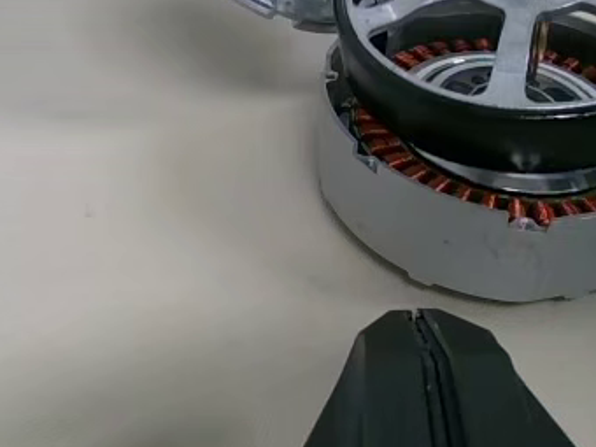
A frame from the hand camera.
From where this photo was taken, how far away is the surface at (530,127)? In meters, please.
About 0.124 m from the camera.

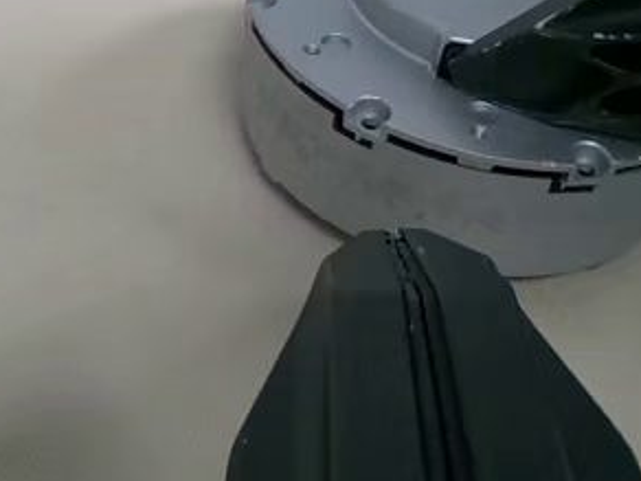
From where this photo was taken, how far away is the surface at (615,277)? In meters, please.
About 0.169 m from the camera.

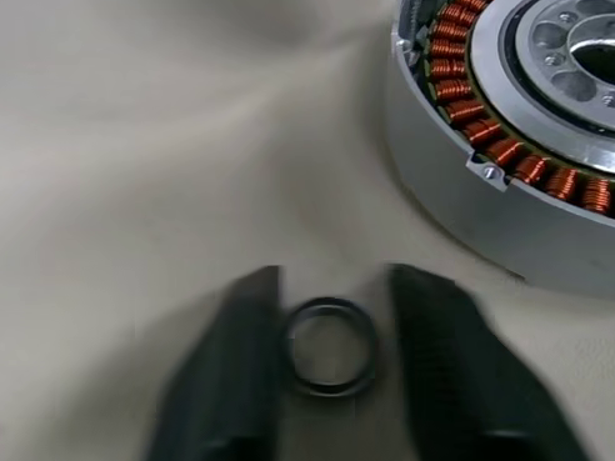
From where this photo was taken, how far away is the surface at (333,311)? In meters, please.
About 0.100 m from the camera.

